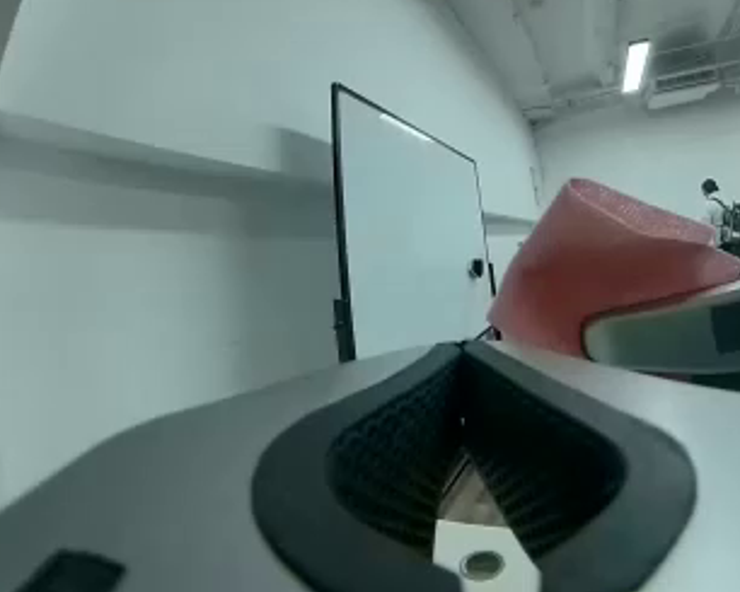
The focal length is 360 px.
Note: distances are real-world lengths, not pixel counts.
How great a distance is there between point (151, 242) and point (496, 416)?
0.89m

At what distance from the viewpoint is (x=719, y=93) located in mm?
3129

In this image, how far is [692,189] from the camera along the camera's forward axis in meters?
3.61

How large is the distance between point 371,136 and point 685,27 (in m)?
4.42

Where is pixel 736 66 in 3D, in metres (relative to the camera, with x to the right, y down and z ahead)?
(4.767, -2.655, 2.580)

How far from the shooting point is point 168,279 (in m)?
0.84

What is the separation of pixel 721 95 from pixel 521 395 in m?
6.34

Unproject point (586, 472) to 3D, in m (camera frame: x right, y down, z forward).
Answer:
(0.042, 0.039, 0.069)

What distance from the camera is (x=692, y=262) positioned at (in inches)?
4.51

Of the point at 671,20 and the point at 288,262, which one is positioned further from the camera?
the point at 671,20

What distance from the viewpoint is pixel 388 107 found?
4.496 feet

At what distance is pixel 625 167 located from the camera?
13.346 ft

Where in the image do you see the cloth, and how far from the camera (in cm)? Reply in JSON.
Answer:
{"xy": [627, 262], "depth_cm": 12.7}

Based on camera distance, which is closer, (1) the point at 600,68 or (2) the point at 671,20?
(2) the point at 671,20

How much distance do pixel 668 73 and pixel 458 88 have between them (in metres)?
3.52

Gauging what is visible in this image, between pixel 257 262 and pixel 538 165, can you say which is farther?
pixel 538 165

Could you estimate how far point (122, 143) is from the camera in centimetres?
61.4

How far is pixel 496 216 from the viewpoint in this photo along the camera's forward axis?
110.57 inches
